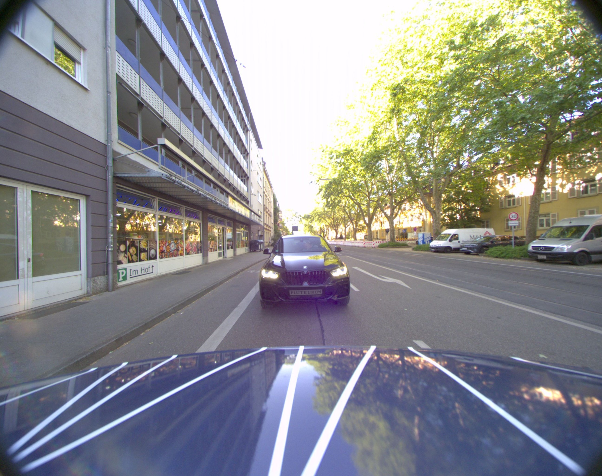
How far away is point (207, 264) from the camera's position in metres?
12.3

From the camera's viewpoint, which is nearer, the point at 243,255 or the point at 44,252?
the point at 44,252

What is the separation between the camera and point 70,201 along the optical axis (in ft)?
15.9

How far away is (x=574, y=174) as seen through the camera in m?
21.0

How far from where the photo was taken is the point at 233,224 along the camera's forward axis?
18155 mm

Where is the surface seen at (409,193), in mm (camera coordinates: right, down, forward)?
(18750, -8208, 37011)

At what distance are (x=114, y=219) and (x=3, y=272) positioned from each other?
250 centimetres

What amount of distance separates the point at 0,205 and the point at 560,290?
43.2ft

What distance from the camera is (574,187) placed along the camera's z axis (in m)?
21.0

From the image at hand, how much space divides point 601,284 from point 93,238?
14894 mm

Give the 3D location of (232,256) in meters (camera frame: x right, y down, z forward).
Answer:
(-5.85, 1.34, 17.84)

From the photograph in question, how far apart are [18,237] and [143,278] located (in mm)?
3603

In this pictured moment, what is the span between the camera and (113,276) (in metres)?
5.83

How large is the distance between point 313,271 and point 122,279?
6.02m

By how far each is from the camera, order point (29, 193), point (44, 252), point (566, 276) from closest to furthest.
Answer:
point (29, 193) < point (44, 252) < point (566, 276)

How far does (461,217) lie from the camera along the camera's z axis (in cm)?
3151

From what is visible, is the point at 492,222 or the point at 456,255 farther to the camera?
the point at 492,222

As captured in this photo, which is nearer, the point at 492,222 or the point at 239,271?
the point at 239,271

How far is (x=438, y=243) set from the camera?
20.7 meters

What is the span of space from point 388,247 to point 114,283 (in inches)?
1295

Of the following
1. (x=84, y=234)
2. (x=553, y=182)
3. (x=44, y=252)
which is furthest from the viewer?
(x=553, y=182)

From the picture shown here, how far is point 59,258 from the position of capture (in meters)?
4.65

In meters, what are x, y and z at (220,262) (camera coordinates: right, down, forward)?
(-5.40, 1.47, 13.89)
